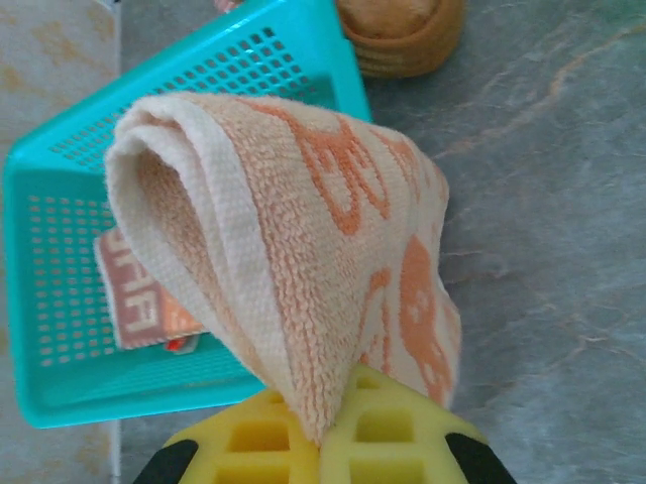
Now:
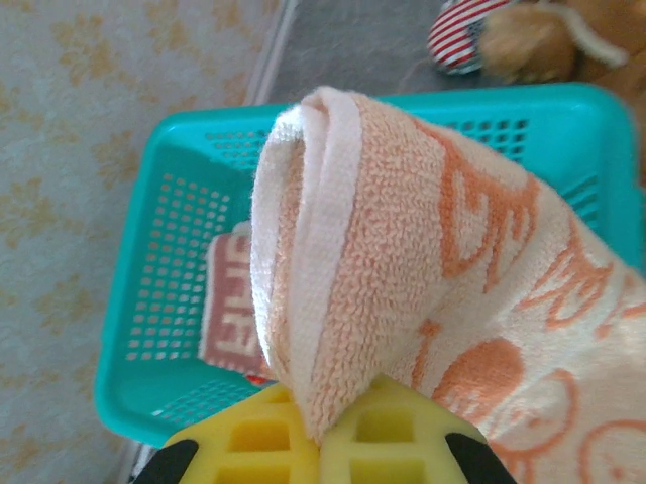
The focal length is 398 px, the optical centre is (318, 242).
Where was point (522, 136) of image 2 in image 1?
[279, 43]
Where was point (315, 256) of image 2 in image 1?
moved
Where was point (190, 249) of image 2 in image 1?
[80, 256]
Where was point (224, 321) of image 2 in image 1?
[127, 305]
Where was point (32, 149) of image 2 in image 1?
out of view
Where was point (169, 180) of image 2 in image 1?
[36, 202]
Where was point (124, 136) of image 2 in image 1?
out of view
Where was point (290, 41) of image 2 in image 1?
[121, 53]
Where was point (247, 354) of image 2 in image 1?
[153, 324]
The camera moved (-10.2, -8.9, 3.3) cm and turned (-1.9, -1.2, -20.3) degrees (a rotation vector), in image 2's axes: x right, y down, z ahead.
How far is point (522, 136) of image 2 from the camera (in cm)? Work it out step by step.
Same point in image 1: (279, 43)
Lens distortion: small
Without the rotation = (279, 43) rotated by (1.9, 1.2, 20.3) degrees = (362, 27)
Parallax in x = 362 - 522 = -160 px
Pixels from centre = 362 - 318 = 44 px
Depth = (focal length * move right - pixels from centre * move ahead) / parallax = (398 * (-10.2) - 44 * 3.3) / (-160) = (-4059.6 - 145.2) / (-160) = -4204.8 / (-160) = 26.3 cm
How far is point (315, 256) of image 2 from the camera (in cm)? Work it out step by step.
Same point in image 1: it moved, so can't triangulate
Depth ~ 6.9 cm
